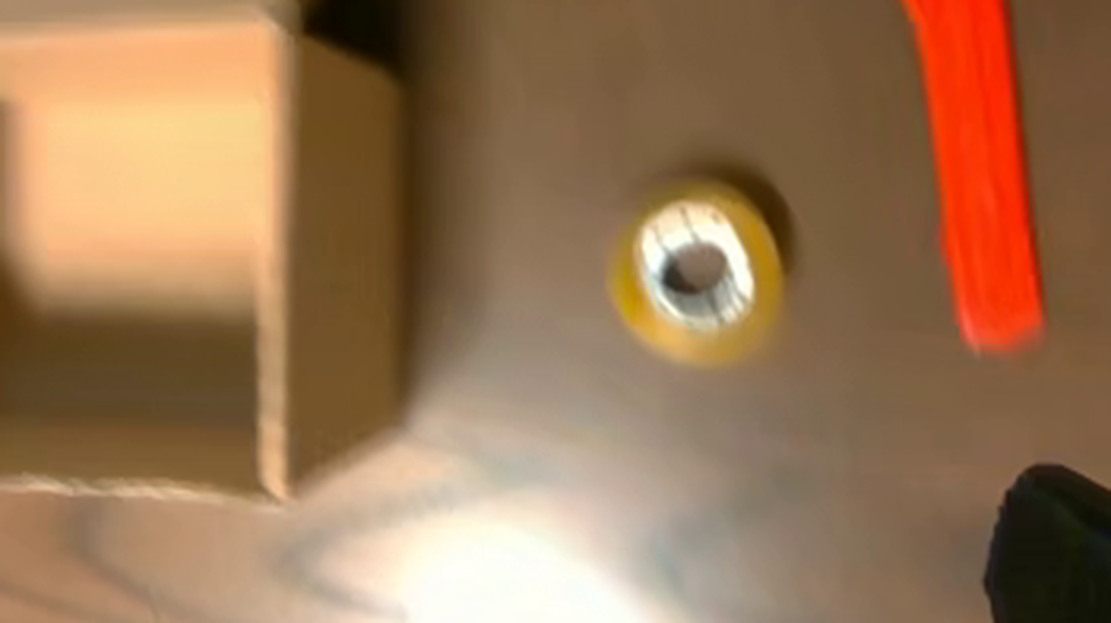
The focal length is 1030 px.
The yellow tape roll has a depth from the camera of 35.1 cm.
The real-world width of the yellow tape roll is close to 5.4 cm.
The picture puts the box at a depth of 42.3 cm.
